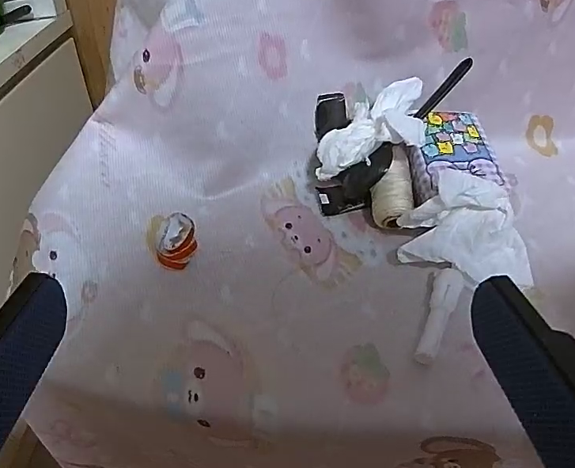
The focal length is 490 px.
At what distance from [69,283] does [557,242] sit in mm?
275

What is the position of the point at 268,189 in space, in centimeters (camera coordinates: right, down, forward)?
(-1.2, -2.7, 29.9)

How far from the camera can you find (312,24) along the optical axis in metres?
0.27

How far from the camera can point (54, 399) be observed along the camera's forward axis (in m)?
0.21

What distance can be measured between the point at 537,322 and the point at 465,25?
237 millimetres

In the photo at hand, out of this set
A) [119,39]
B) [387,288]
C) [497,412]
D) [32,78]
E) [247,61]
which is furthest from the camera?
[32,78]

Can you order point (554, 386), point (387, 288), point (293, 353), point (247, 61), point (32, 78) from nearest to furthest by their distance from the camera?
point (554, 386) < point (293, 353) < point (387, 288) < point (247, 61) < point (32, 78)

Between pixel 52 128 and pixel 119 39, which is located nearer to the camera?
pixel 119 39

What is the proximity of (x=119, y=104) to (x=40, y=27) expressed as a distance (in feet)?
1.15

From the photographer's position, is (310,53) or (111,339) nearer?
(111,339)

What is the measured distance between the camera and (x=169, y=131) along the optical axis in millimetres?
280

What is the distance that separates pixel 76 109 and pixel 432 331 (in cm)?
56.3

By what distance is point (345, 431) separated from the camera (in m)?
0.19

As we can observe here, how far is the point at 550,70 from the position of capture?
0.917 feet

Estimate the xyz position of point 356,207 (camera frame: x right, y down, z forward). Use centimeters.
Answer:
(4.0, -1.5, 28.4)

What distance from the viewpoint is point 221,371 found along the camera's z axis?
21.6 centimetres

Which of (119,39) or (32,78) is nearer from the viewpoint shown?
(119,39)

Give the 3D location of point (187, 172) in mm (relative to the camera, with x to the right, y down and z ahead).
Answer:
(-61, -37, 291)

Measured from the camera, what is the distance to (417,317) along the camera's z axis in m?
0.23

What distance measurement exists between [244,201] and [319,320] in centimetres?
9.5

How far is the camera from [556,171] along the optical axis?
0.969 feet

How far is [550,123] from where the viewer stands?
309mm

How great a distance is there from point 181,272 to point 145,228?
1.56 inches
